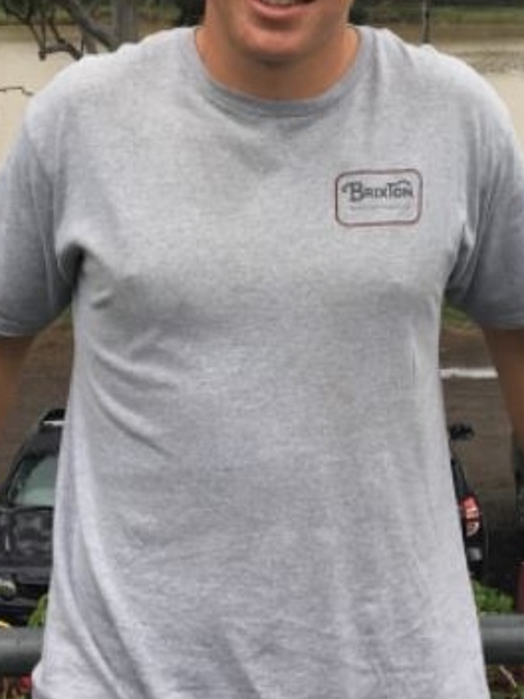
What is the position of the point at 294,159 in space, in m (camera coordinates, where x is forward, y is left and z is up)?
(1.42, -0.03, 0.17)

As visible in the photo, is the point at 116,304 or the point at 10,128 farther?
the point at 10,128

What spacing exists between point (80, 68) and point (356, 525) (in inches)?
19.5

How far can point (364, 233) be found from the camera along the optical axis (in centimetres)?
140

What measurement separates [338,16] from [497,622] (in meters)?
0.67

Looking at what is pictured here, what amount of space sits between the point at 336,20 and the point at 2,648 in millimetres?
722

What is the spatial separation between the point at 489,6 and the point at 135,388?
5112cm

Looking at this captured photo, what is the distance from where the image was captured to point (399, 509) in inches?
55.9

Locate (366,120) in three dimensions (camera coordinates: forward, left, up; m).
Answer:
(1.45, -0.10, 0.21)

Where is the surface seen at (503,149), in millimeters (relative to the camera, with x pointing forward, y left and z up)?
(1493, -231, 191)

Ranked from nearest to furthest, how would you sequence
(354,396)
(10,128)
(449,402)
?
1. (354,396)
2. (449,402)
3. (10,128)

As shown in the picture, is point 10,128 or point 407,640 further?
point 10,128

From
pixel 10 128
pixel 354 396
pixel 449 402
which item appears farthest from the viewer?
pixel 10 128

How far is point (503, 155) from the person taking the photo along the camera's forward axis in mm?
1494

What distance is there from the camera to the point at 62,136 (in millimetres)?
1445

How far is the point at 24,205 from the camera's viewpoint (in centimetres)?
148

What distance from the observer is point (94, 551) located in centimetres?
145

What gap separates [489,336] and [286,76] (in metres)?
0.39

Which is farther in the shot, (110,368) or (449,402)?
(449,402)

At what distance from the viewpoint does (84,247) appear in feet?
4.72

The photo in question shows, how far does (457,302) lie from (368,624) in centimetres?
36

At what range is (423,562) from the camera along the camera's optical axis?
1452 mm

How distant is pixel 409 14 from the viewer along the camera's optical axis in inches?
1302
